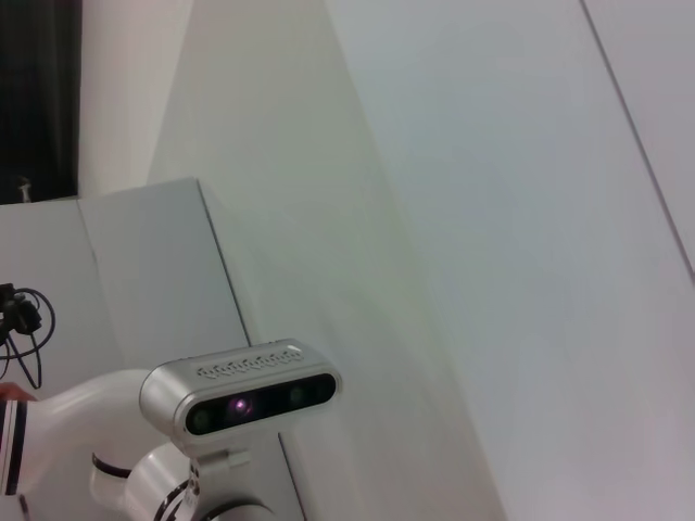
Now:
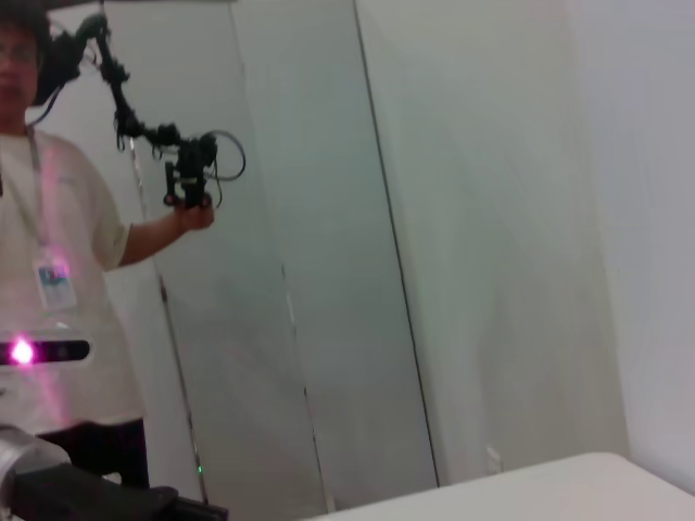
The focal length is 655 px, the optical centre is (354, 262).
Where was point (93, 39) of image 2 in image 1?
out of view
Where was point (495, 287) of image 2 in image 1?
[371, 424]
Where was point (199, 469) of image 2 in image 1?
out of view
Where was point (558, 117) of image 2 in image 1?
[394, 258]
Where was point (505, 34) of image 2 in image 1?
[337, 197]
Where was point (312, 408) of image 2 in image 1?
out of view
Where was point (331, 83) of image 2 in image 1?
[187, 262]
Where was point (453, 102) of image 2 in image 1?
[303, 261]
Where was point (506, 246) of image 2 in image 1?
[373, 382]
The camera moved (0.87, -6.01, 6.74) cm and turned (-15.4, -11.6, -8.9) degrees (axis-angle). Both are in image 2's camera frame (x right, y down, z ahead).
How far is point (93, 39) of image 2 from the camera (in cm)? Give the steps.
Same point in image 1: out of view, so can't triangulate
Depth by eye ≈ 139.0 cm
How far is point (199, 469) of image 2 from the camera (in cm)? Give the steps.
Same point in image 1: out of view, so can't triangulate
Depth by eye ≈ 187.8 cm
